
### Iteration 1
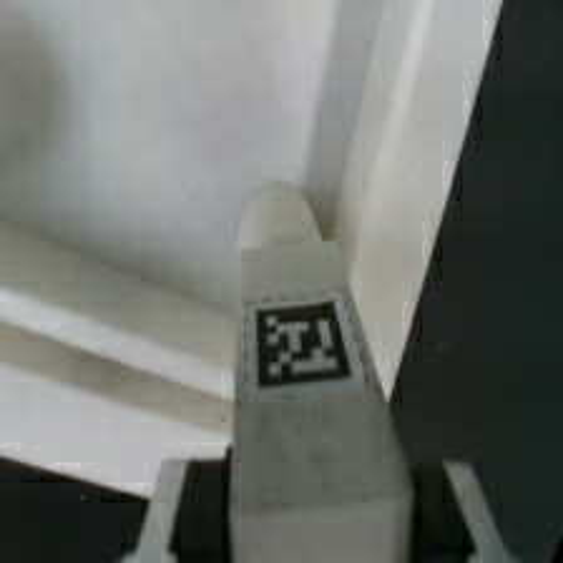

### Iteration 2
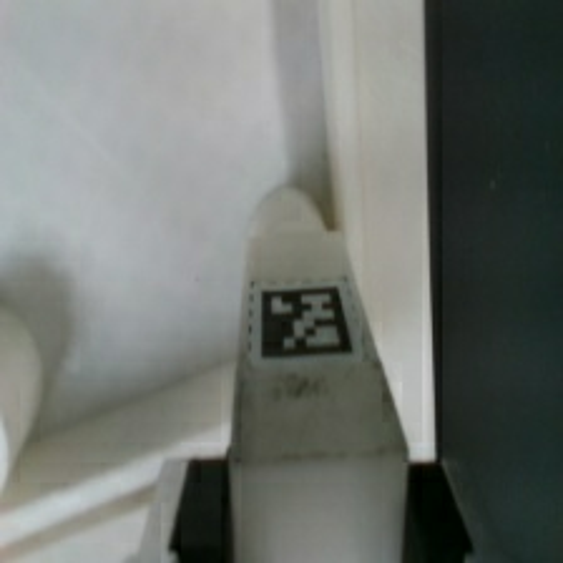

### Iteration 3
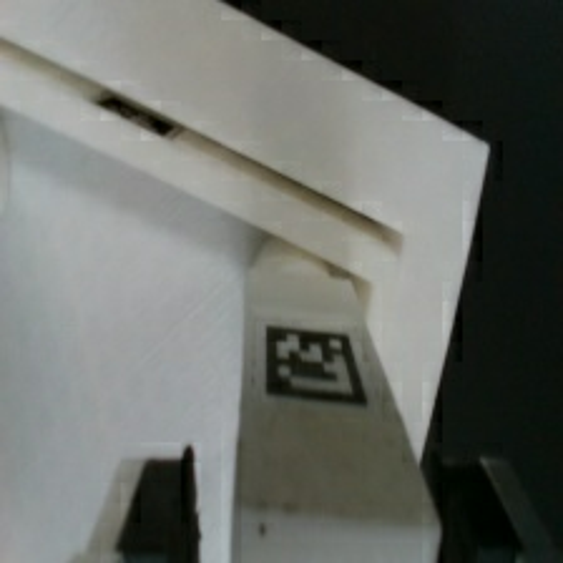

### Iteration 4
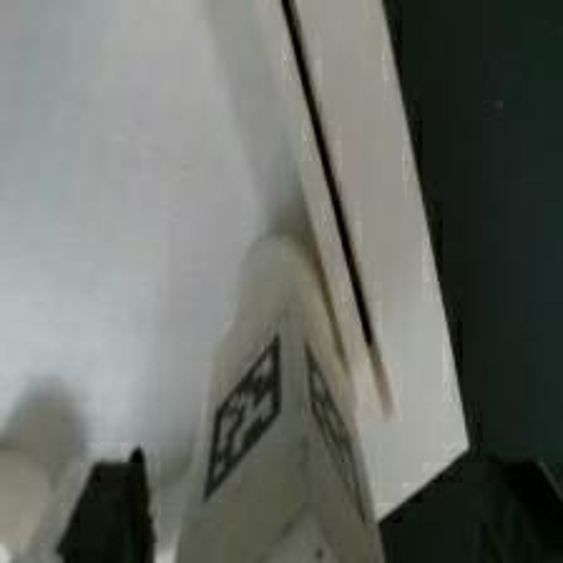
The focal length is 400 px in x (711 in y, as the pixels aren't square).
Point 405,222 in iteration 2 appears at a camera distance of 12.9 cm.
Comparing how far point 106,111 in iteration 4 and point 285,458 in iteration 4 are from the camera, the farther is point 106,111 in iteration 4.
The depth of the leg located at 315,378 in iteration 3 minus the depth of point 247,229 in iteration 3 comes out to -6.0 cm.
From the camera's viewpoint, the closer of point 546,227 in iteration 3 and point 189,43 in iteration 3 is point 189,43 in iteration 3.
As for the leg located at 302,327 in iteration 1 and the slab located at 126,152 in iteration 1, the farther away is the slab.
